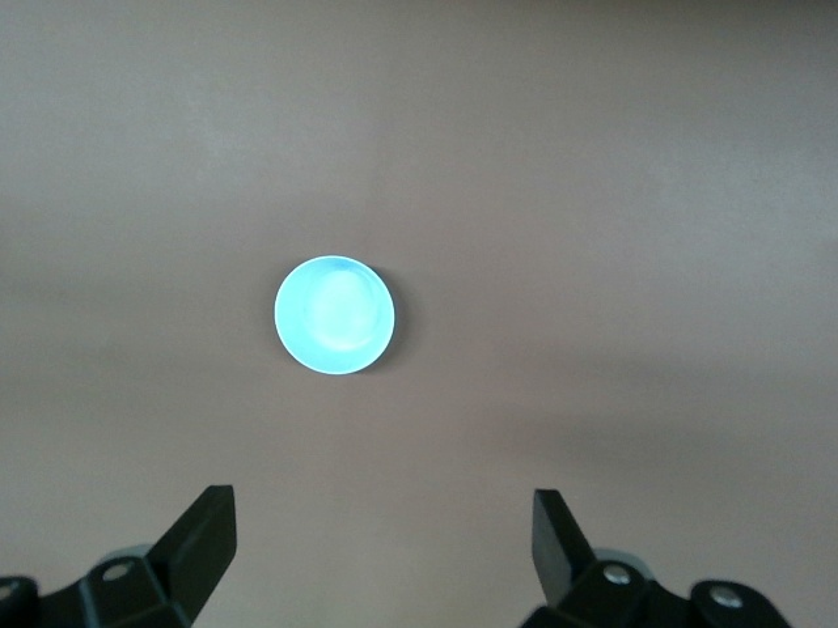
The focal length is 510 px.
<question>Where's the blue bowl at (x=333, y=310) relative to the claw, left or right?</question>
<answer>Left</answer>
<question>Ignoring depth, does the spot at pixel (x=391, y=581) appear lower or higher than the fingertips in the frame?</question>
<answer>Lower</answer>
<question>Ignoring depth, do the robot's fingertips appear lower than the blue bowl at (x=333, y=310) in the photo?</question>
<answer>Yes</answer>
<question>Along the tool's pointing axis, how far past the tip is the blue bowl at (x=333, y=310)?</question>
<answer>15.0 inches</answer>
